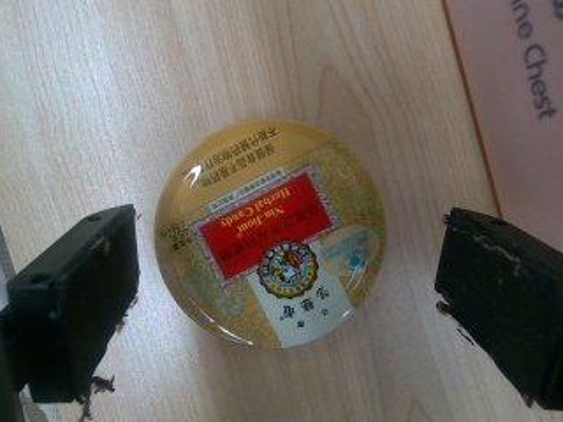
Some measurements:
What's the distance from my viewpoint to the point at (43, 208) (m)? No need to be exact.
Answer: 0.13 m, roughly.
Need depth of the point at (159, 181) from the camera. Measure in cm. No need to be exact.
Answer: Roughly 13 cm from the viewpoint.
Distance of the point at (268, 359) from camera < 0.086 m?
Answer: nope
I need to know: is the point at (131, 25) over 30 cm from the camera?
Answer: nope
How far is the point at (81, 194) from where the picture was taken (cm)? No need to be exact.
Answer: Close to 13 cm.
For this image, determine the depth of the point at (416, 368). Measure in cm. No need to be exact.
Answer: I'd estimate 15 cm.
